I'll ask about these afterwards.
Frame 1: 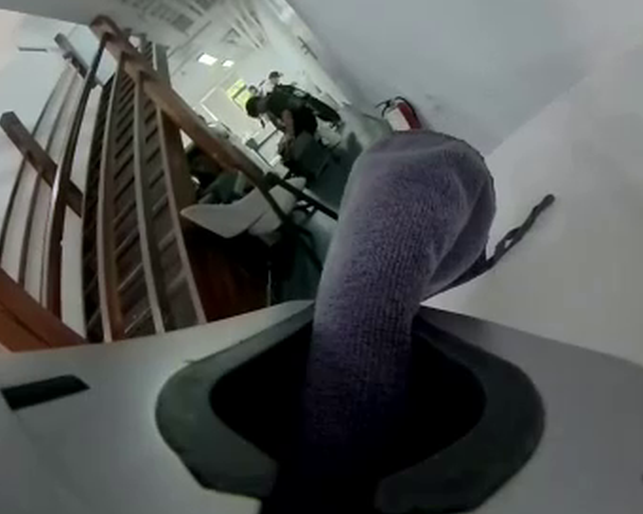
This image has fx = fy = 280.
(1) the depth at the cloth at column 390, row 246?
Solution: about 8.5 centimetres
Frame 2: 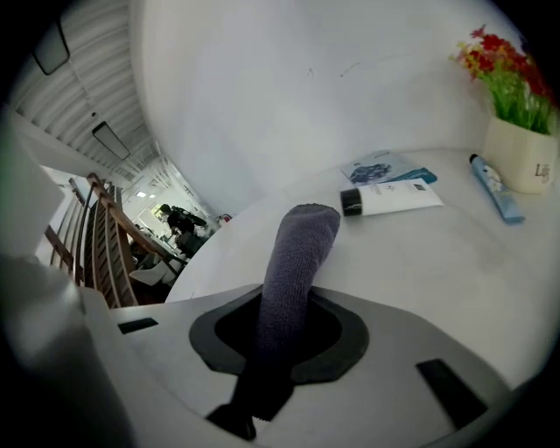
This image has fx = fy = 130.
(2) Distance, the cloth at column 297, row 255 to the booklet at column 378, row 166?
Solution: about 22.5 centimetres
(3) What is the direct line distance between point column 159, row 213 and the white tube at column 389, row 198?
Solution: about 411.0 centimetres
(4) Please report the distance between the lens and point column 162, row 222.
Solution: about 278.3 centimetres
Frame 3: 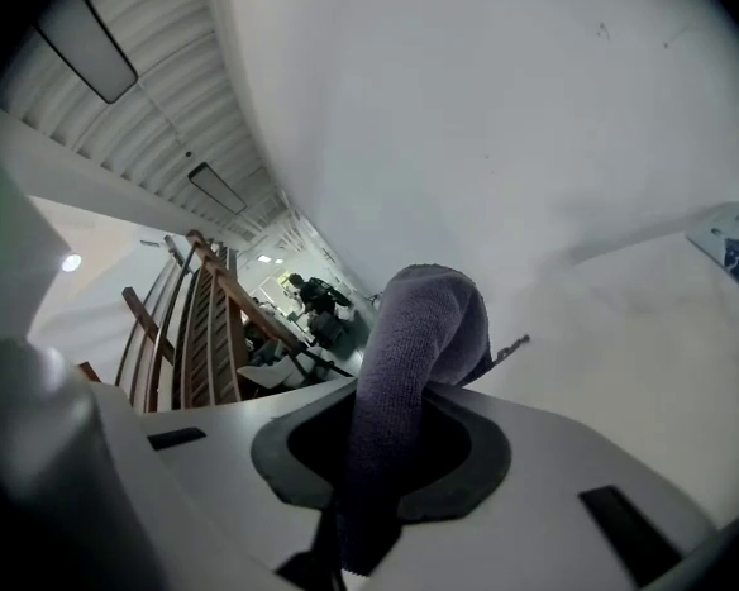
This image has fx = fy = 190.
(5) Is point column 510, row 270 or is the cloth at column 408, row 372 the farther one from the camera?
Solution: point column 510, row 270
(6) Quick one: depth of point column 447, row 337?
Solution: about 9.8 centimetres
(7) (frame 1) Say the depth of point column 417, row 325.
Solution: about 8.6 centimetres
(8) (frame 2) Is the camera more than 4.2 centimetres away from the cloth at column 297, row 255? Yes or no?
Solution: yes
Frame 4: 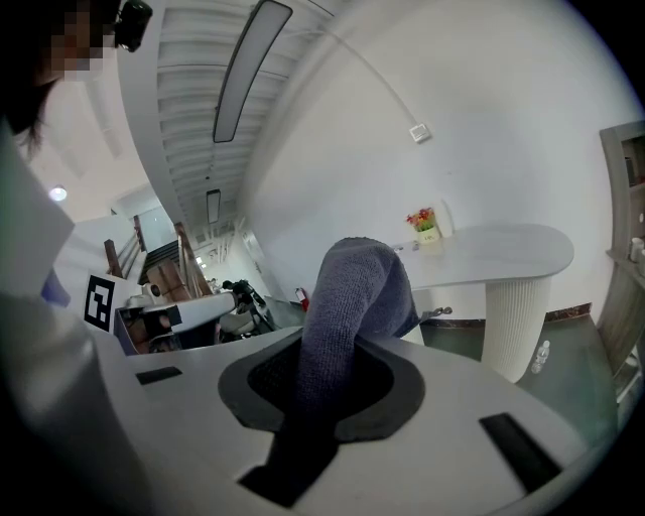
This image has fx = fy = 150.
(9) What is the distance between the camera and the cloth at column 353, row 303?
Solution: about 8.6 centimetres
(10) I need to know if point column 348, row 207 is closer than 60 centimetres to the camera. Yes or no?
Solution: no
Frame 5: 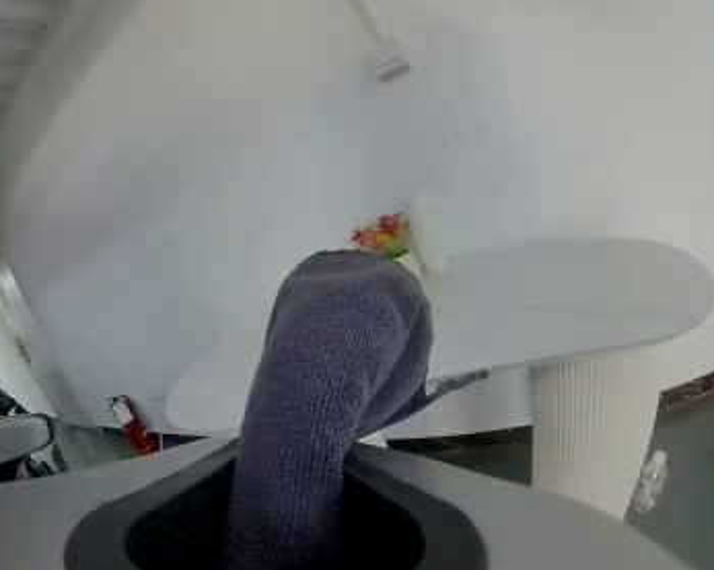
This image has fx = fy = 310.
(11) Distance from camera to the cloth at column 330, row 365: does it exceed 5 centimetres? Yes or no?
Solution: yes
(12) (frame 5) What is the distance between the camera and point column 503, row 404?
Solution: about 105.7 centimetres
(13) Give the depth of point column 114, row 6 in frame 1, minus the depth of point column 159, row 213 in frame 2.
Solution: -95.0 centimetres
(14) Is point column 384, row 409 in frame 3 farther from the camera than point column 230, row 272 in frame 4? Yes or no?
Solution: no
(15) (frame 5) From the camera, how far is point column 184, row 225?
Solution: about 107.8 centimetres
